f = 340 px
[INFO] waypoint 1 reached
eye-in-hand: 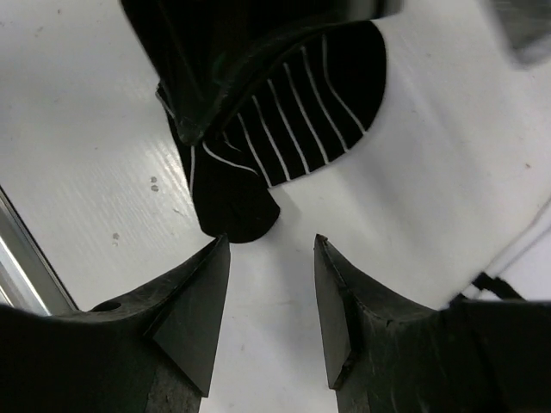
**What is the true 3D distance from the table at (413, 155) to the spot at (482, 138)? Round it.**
~4 centimetres

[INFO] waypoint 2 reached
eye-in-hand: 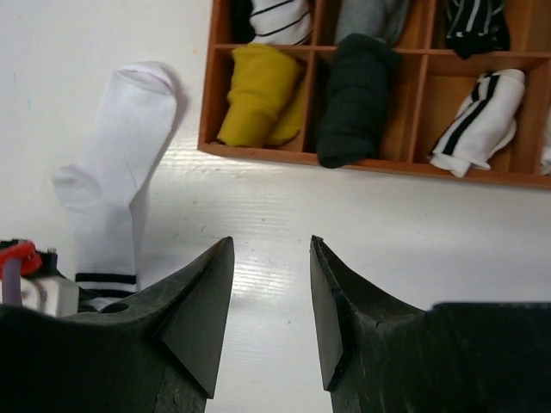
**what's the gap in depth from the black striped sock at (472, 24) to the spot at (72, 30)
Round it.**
~13 centimetres

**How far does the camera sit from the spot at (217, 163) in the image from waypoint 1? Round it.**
~18 centimetres

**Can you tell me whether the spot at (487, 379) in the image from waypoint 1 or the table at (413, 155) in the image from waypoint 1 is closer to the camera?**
the spot at (487, 379) in the image from waypoint 1

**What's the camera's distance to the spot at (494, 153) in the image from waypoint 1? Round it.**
~20 centimetres

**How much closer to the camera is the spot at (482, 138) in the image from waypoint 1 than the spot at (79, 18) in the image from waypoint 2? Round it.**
16 centimetres

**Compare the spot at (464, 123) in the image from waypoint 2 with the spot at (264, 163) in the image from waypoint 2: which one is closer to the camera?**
the spot at (464, 123) in the image from waypoint 2

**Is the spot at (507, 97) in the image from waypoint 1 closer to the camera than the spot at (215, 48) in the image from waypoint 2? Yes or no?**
yes

